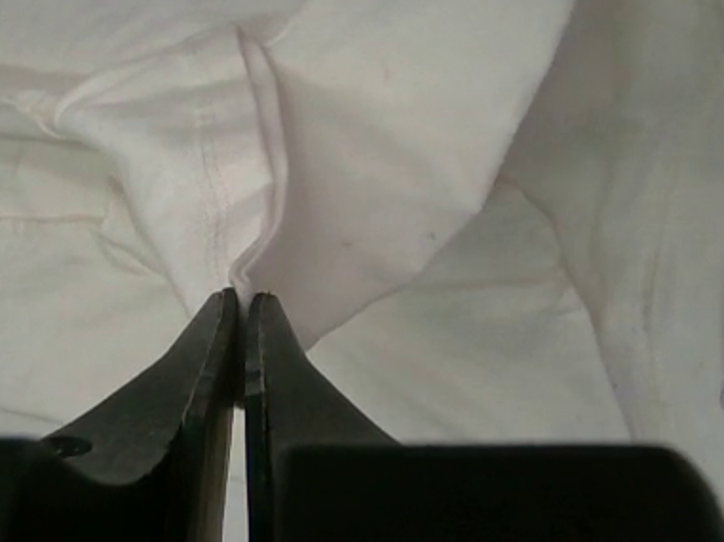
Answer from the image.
- the depth at the spot at (282, 105)? Use a full sentence.
- The camera sees the spot at (282, 105) at a depth of 9.2 in.
- Looking at this photo, what's the depth of the spot at (637, 46)? Use a full sentence.
- The z-distance from the camera to the spot at (637, 46) is 10.4 in.
- Which is closest to the camera between the spot at (208, 387) and the spot at (158, 116)? Use a full sentence.
- Comparing how far the spot at (208, 387) and the spot at (158, 116) are from the camera, the nearer is the spot at (208, 387).
- Could you estimate how far the spot at (652, 263) is from the camera? Use a full sentence.
- From the lens, the spot at (652, 263) is about 10.6 in away.
